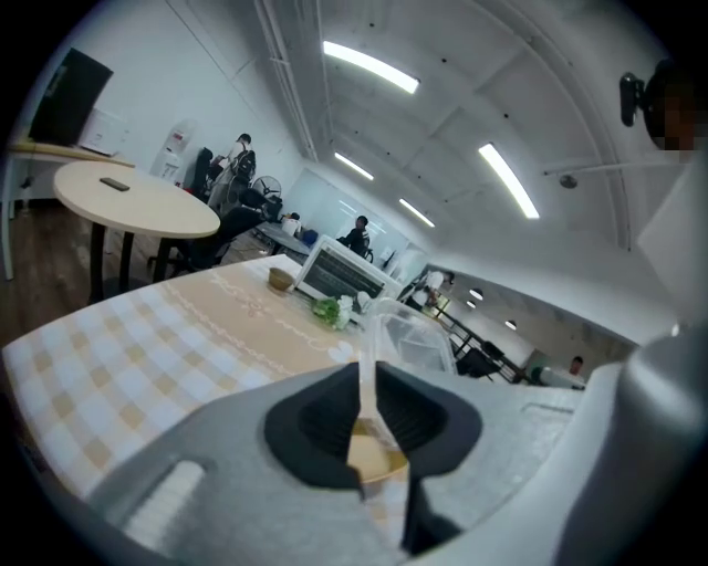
- Which of these two is further from the camera: the spot at (386, 213), the spot at (377, 158)? Tell me briefly.
- The spot at (386, 213).
- Which of these two is further from the camera: the spot at (385, 254), the spot at (271, 271)? Tell me briefly.
- The spot at (385, 254).
- Which of these two is further from the camera: the spot at (304, 130), the spot at (326, 190)? Tell me briefly.
- The spot at (326, 190).
- Tell me the distance from the camera to the spot at (331, 169). No need to be exact. Tell me briefly.
- Its depth is about 4.6m.
- If I drew a straight line from the spot at (326, 190) to the spot at (271, 271), how long would it be? No need to be exact. Tell me briefly.
- They're about 5.0m apart.
